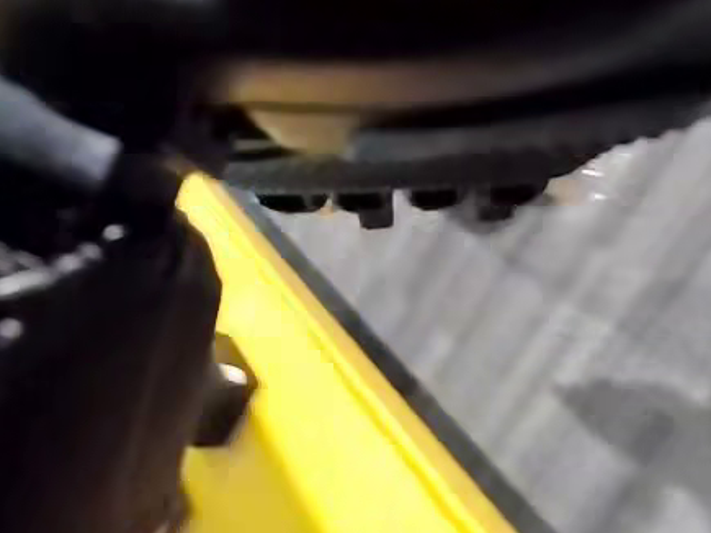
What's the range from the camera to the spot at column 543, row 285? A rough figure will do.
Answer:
From where the picture was taken, the spot at column 543, row 285 is about 65 centimetres away.
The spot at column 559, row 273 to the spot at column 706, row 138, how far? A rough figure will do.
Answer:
The 3D distance between the spot at column 559, row 273 and the spot at column 706, row 138 comes to 22 centimetres.
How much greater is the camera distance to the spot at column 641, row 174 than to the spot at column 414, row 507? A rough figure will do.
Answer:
From the camera, the spot at column 641, row 174 is more distant than the spot at column 414, row 507 by 16 centimetres.
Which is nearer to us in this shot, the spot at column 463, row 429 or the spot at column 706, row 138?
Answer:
The spot at column 463, row 429 and the spot at column 706, row 138 differ in depth, and the closer of them is the spot at column 706, row 138.
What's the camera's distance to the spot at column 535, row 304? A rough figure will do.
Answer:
Looking through the camera, the spot at column 535, row 304 is about 65 centimetres away.
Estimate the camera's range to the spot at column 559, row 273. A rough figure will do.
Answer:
Judging by eye, the spot at column 559, row 273 is 64 centimetres from the camera.
